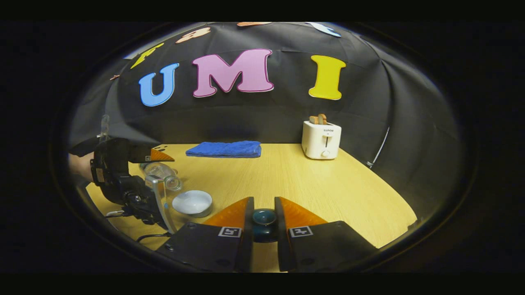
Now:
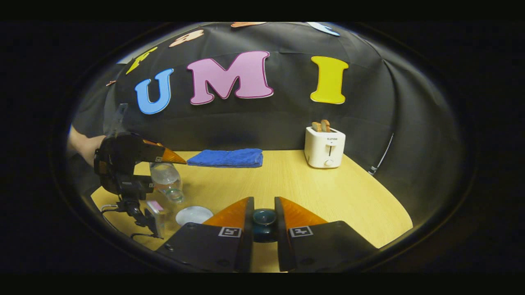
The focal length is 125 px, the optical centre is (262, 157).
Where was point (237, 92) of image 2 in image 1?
[239, 86]
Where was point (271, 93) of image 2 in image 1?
[272, 88]
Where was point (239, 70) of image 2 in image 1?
[242, 66]
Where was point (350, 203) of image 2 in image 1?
[348, 191]
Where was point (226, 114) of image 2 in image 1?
[227, 106]
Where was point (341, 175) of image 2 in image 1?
[338, 166]
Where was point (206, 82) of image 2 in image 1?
[210, 76]
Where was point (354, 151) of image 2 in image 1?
[351, 145]
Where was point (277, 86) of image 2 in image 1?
[278, 81]
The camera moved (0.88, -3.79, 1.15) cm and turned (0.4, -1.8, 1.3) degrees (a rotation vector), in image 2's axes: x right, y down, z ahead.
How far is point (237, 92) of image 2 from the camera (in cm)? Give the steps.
Match in image 1: (239, 86)
Lens distortion: too large to triangulate
Depth by eye: about 42.5 cm
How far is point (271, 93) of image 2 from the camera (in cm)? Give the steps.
Match in image 1: (272, 88)
Lens distortion: too large to triangulate
Depth by eye: about 42.5 cm
